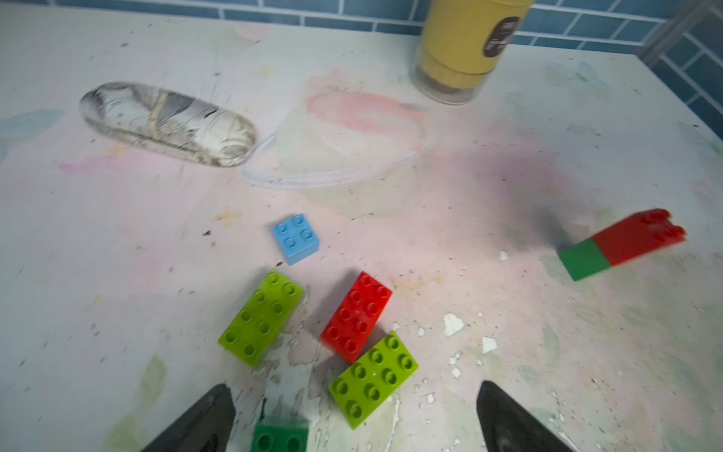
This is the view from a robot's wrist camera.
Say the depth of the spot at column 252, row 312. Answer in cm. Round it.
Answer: 19 centimeters
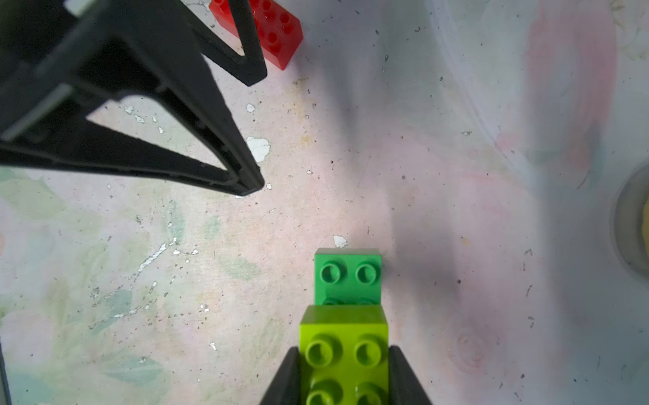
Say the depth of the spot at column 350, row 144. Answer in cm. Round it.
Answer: 22 centimeters
